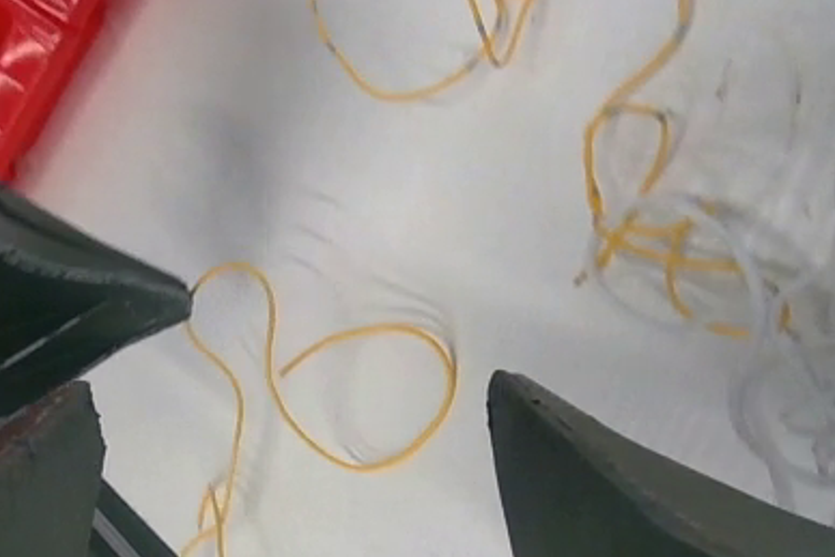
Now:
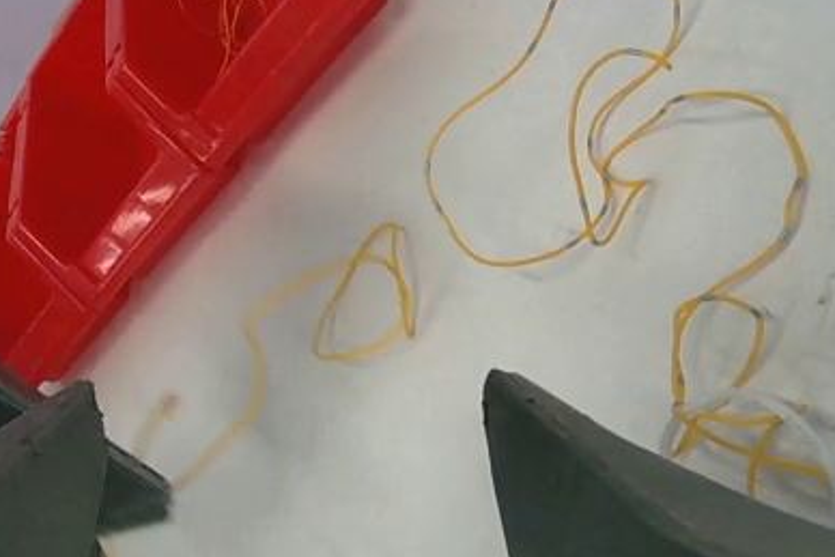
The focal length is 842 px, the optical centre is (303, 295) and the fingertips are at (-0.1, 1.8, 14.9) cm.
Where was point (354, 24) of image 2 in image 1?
out of view
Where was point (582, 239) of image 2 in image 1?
[480, 59]
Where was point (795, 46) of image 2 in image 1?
out of view
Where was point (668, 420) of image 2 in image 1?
[589, 235]
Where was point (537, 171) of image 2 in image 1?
out of view
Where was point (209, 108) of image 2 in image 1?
out of view
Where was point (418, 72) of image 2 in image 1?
out of view
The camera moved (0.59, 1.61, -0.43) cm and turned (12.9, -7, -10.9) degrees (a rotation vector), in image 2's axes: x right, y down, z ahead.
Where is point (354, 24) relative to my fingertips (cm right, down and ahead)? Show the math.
Same point in image 1: out of view, so can't triangulate
Depth by eye ≈ 37.6 cm
Right of the camera = (x − centre x) × depth ÷ focal length = (354 − 303) × 37.6 ÷ 842 = 2.3 cm
Down from the camera = (y − centre y) × depth ÷ focal length = (24 − 295) × 37.6 ÷ 842 = -12.1 cm
From the fingertips = (right, down, depth) − fingertips = (2.3, -12.1, 37.6) − (-0.1, 1.8, 14.9) = (2.4, -13.9, 22.7) cm
Is that point where the fingertips would close? no
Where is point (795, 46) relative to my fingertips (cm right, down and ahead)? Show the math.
Same point in image 1: out of view, so can't triangulate
Depth by eye ≈ 21.5 cm
Right of the camera = (x − centre x) × depth ÷ focal length = (795 − 303) × 21.5 ÷ 842 = 12.6 cm
Down from the camera = (y − centre y) × depth ÷ focal length = (46 − 295) × 21.5 ÷ 842 = -6.4 cm
From the fingertips = (right, down, depth) − fingertips = (12.6, -6.4, 21.5) − (-0.1, 1.8, 14.9) = (12.7, -8.2, 6.6) cm
Is that point where the fingertips would close? no
